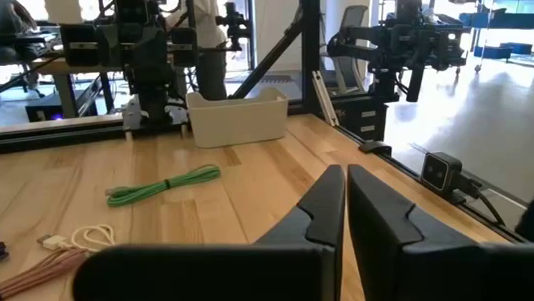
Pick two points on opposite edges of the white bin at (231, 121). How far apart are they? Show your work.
True size ≈ 18.1 cm
Opposite edges: (191, 121), (287, 114)
Size in pixels = sqrt((287 - 191)^2 + (121 - 114)^2) = 96 px
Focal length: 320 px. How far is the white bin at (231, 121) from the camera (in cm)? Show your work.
Depth = focal length * true size / size in pixels = 320 * 18.1 / 96 = 60.3 cm
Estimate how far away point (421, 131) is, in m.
3.115
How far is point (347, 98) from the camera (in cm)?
89.8
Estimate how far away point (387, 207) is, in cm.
7.4
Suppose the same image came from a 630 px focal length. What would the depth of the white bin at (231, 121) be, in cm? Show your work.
Depth = focal length * true size / size in pixels = 630 * 18.1 / 96 = 118.8 cm
